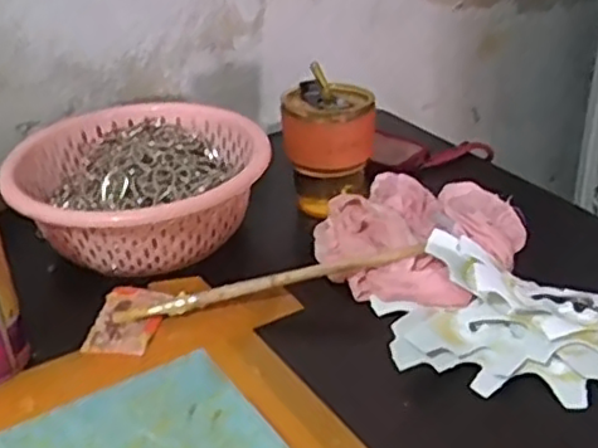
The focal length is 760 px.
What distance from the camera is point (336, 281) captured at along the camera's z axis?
62.0cm

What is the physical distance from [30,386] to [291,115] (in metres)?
0.307

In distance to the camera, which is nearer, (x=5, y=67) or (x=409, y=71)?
(x=5, y=67)

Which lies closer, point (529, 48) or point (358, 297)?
point (358, 297)

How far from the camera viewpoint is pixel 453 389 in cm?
52.5

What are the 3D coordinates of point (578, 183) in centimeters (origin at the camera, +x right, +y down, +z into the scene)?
(38.4, -5.6, 103.7)

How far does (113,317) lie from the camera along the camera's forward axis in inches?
23.34

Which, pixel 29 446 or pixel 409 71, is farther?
pixel 409 71

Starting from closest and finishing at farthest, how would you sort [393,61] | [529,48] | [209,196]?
1. [209,196]
2. [393,61]
3. [529,48]

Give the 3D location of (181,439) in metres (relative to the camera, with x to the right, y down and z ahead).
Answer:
(-0.075, 0.139, 0.492)

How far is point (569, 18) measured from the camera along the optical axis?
982 mm

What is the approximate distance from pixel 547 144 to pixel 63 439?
80.2 centimetres

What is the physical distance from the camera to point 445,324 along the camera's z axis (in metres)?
0.555

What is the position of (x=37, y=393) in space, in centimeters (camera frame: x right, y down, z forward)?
(-18.1, 11.7, 53.1)

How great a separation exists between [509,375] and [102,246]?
326mm

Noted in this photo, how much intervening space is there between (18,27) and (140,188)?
0.642 ft

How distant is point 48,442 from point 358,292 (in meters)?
0.253

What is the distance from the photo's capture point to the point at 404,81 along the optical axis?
91.3 cm

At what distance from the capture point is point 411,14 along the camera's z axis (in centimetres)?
90.0

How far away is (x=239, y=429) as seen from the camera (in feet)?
1.623

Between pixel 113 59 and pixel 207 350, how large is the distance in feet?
1.112

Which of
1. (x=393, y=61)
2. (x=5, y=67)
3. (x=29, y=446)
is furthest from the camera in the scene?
(x=393, y=61)

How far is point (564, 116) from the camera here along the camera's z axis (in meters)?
1.051
